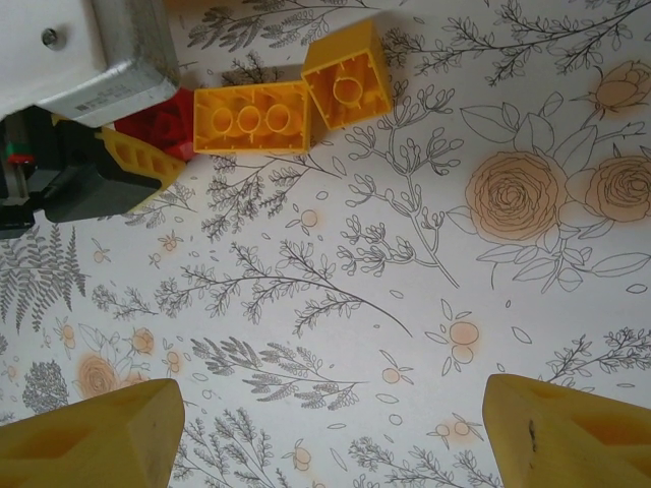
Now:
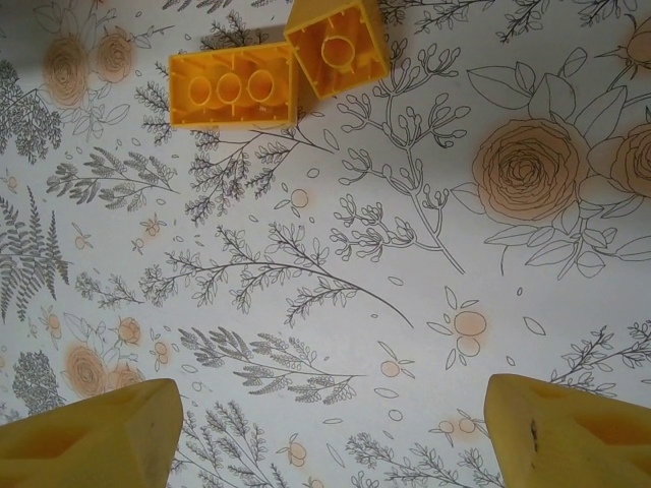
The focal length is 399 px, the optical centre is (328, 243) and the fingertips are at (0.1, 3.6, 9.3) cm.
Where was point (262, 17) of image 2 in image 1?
[279, 57]
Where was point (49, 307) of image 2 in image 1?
[64, 318]
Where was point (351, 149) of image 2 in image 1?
[357, 175]
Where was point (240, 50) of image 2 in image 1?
[260, 86]
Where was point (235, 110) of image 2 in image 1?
[253, 138]
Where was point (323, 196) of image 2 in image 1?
[331, 216]
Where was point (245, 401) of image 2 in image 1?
[253, 407]
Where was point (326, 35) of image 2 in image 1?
[337, 76]
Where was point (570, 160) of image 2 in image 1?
[550, 187]
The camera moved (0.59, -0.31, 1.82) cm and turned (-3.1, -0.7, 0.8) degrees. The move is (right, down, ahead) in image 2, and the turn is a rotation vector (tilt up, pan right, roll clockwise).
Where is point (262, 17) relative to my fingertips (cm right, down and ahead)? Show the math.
Match in image 1: (279, 57)
Lens distortion: small
Without the rotation = (279, 57) rotated by (3.1, 0.7, -0.8) degrees = (280, 31)
Shift in x = 280 - 262 = 18 px
Pixels from centre = 280 - 328 = -48 px
Depth = (focal length * move right - pixels from centre * move ahead) / shift = (399 * 0.59 - (-48) * 1.82) / 18 = (235.41 - (-87.36)) / 18 = 322.77 / 18 = 17.9 cm
Right of the camera ~ -3.0 cm
Down from the camera ~ -10.3 cm
Offset = (right, down, depth) - fingertips = (-3.0, -10.3, 17.9) - (0.1, 3.6, 9.3) = (-3.1, -13.9, 8.6) cm
Between the fingers? no
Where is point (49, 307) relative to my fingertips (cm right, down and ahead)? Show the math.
Match in image 1: (64, 318)
Lens distortion: small
Without the rotation = (64, 318) rotated by (3.1, 0.7, -0.8) degrees = (74, 299)
Shift in x = 74 - 49 = 25 px
Pixels from centre = 74 - 328 = -254 px
Depth = (focal length * move right - pixels from centre * move ahead) / shift = (399 * 0.59 - (-254) * 1.82) / 25 = (235.41 - (-462.28)) / 25 = 697.69 / 25 = 27.9 cm
Right of the camera ~ -19.8 cm
Down from the camera ~ 4.5 cm
Offset = (right, down, depth) - fingertips = (-19.8, 4.5, 27.9) - (0.1, 3.6, 9.3) = (-19.9, 0.9, 18.6) cm
Between the fingers? no
